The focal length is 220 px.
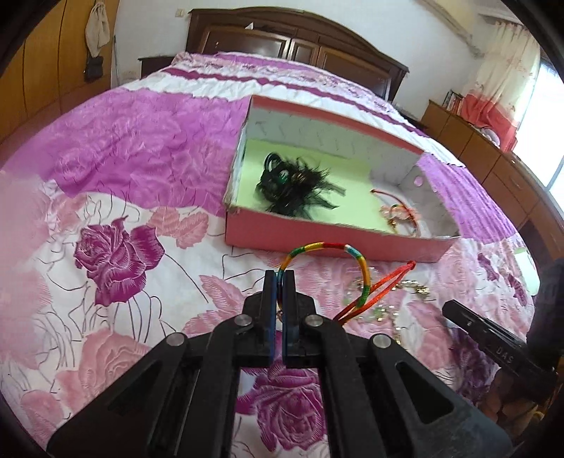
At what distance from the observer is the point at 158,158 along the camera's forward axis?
224mm

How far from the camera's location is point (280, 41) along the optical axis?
1.294 meters

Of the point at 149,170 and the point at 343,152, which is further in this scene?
the point at 343,152

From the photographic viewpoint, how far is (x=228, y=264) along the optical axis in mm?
163

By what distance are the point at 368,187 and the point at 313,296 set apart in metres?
0.206

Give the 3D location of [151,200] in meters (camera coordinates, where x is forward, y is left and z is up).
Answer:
(0.189, 0.128, 0.024)

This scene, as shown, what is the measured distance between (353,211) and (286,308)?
0.194 m

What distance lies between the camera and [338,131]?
26.3 cm

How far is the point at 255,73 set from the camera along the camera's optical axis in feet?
2.912

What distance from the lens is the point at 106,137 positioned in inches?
8.88

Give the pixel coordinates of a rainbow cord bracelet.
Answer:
(326, 245)

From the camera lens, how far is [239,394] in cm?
9.9

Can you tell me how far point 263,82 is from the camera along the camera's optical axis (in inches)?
26.69

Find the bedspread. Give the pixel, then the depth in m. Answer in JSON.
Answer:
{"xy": [123, 175], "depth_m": 0.196}

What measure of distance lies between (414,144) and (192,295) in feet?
1.111

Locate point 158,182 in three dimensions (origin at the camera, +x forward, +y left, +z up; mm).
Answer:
(207, 130, 46)

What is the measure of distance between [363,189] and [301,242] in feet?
0.553

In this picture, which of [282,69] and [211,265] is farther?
[282,69]
